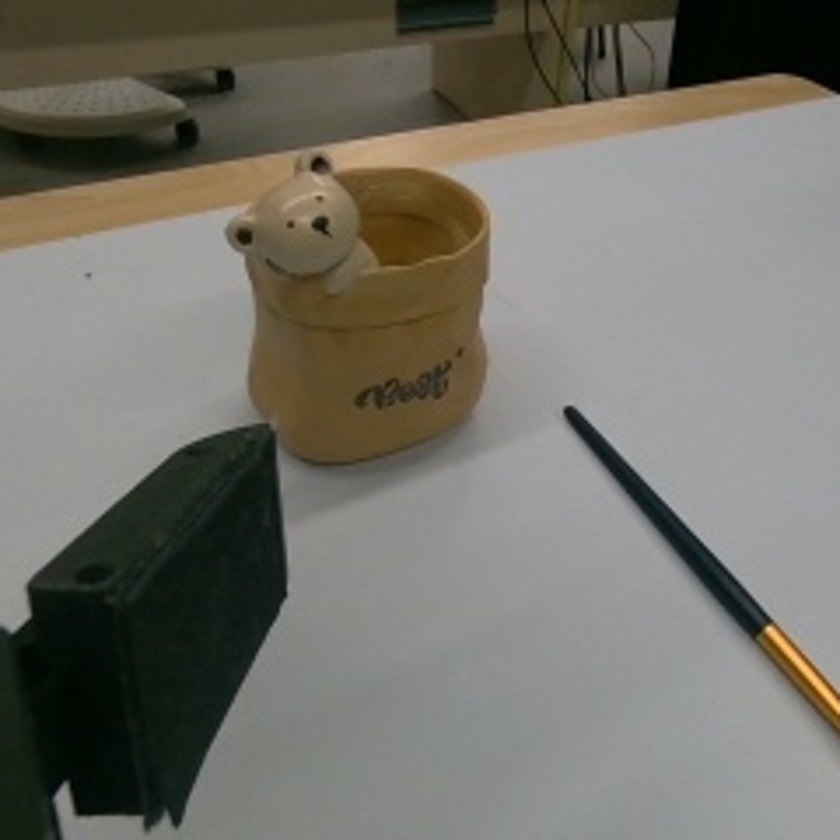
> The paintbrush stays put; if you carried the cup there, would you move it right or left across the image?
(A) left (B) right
B
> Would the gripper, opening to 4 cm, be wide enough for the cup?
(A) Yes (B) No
B
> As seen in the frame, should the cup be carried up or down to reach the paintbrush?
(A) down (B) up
A
